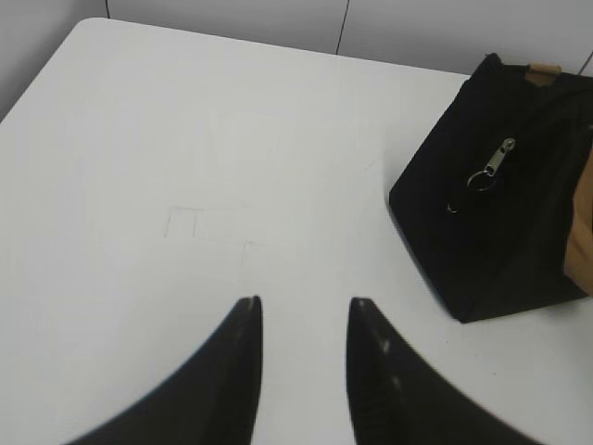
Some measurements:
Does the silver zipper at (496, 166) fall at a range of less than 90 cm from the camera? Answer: yep
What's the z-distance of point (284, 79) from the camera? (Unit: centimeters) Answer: In camera coordinates, point (284, 79) has a depth of 66.8 cm.
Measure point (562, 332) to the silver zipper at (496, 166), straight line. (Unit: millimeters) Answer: Between point (562, 332) and the silver zipper at (496, 166), the distance is 186 mm.
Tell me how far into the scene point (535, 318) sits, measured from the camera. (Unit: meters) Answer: From the lens, point (535, 318) is about 0.434 m away.
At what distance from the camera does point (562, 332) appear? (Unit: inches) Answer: Seen from the camera, point (562, 332) lies at a depth of 16.8 in.
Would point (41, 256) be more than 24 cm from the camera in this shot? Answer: yep
